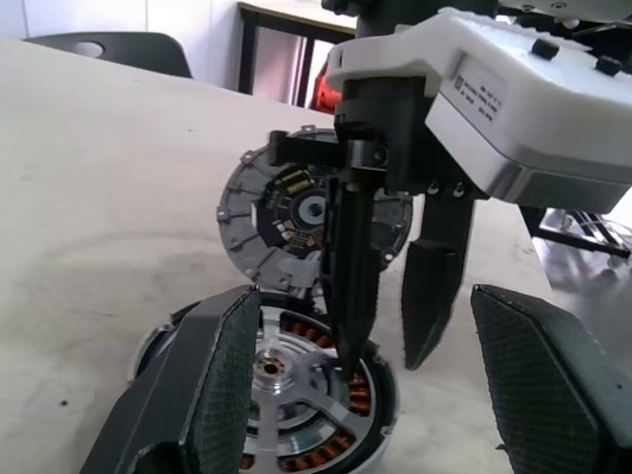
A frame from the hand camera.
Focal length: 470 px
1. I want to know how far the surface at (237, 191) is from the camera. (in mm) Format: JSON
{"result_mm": 203}
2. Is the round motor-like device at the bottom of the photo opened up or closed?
It is opened up, with its inner parts showing.
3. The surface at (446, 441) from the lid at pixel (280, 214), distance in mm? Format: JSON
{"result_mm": 116}
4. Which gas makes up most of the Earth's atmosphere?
Nitrogen
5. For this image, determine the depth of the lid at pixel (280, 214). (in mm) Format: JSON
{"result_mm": 204}
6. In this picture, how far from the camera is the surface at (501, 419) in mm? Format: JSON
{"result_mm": 86}
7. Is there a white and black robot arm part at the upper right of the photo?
Yes, a white and black robot arm part comes in from the upper right.
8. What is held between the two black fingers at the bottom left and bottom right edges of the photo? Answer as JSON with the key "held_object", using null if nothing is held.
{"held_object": null}
